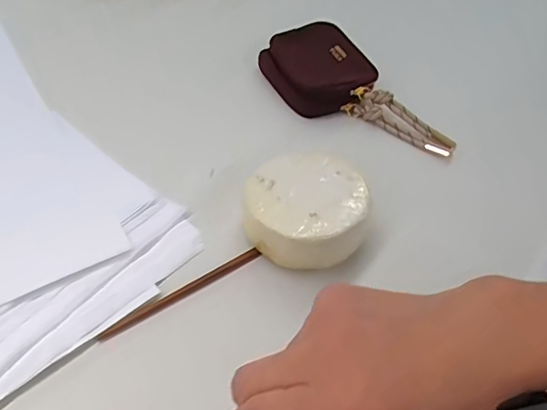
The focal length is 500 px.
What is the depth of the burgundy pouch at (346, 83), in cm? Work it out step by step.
Edge pixels: (312, 22), (448, 157)
True size ≈ 19.3 cm
Apparent size = √((448 − 312)² + (157 − 22)²) = 192 px
Distance = focal length × true size / apparent size = 500 × 19.3 / 192 = 50.3 cm
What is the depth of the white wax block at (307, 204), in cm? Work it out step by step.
Edge pixels: (242, 210), (370, 210)
True size ≈ 10.1 cm
Apparent size = 370 − 242 = 128 px
Distance = focal length × true size / apparent size = 500 × 10.1 / 128 = 39.5 cm
